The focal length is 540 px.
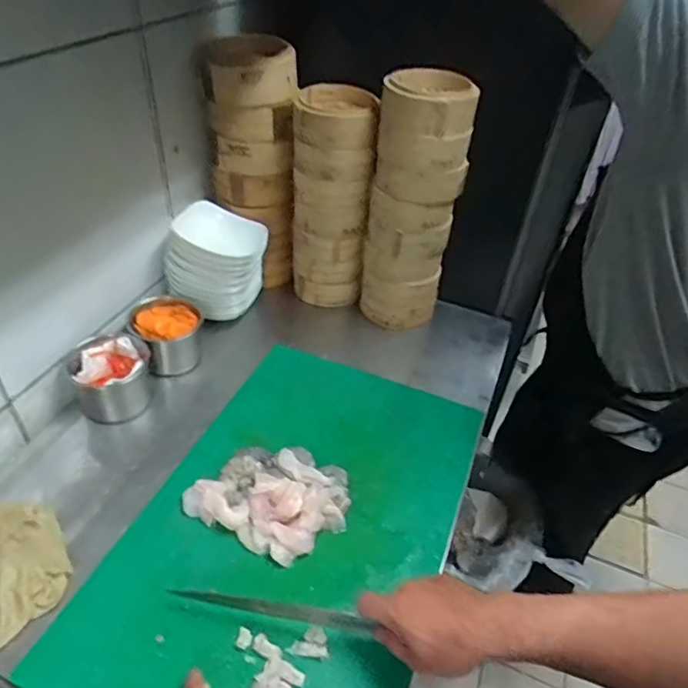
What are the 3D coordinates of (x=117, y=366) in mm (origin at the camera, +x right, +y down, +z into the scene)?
(-382, 38, 917)

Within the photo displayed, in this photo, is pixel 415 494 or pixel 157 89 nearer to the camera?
pixel 415 494

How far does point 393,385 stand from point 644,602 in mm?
544

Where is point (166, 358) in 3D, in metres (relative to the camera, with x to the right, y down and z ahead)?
(-0.313, 0.025, 0.958)

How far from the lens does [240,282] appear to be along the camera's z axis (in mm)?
1041

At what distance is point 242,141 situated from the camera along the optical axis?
3.265 ft

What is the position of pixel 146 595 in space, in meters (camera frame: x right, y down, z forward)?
(-0.237, 0.301, 0.652)

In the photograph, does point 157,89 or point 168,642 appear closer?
point 168,642

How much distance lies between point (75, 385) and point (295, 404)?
0.353m

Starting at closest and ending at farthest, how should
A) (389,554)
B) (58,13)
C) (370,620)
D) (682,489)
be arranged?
(370,620) < (389,554) < (58,13) < (682,489)

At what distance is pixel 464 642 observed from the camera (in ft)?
1.688

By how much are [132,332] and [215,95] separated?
1.435 feet

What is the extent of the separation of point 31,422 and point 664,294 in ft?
3.253

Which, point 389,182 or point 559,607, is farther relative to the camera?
point 389,182

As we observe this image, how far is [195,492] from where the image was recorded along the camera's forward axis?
2.459ft

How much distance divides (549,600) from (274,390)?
534 mm

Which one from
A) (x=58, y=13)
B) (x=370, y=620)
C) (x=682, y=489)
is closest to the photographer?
(x=370, y=620)

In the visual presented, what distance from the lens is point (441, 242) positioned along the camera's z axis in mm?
1074

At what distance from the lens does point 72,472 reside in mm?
912

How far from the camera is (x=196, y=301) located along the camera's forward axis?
1.064 metres

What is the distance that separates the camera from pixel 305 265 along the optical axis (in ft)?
3.710

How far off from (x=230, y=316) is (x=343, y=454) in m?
0.393

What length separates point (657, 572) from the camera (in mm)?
2038
